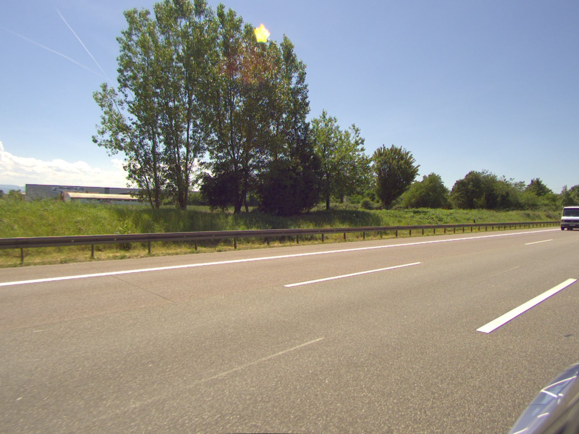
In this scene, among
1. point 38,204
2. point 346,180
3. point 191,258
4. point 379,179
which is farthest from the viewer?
point 379,179

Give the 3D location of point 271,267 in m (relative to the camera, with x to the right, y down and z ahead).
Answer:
(-0.50, 1.34, 10.00)

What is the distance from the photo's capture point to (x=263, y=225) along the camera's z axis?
2032 cm

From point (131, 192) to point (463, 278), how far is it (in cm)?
2016

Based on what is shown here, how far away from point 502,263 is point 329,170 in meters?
23.5

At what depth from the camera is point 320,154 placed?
2769cm

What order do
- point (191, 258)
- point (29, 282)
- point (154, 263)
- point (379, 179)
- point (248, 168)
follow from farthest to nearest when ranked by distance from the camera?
point (379, 179), point (248, 168), point (191, 258), point (154, 263), point (29, 282)

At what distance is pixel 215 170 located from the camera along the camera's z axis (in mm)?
25747

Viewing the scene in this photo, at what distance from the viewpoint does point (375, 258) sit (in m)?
12.5

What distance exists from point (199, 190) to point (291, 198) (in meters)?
6.40

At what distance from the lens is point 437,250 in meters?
15.4

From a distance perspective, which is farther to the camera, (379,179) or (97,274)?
(379,179)

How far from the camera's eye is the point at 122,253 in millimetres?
12558

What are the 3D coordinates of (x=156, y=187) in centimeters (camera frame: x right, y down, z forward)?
(-855, -179, 2254)

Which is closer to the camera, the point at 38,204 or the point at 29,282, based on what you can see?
the point at 29,282

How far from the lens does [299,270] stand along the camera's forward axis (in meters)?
9.50

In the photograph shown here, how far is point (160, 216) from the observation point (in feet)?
57.9

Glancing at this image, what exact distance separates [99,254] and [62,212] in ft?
13.3

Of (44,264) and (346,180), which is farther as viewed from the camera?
(346,180)

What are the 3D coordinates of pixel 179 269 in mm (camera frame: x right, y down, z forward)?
(-2917, 1349, 9355)

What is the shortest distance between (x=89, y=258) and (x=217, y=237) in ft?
16.8

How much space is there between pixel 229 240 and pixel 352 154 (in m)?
16.5

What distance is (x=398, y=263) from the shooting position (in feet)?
36.8
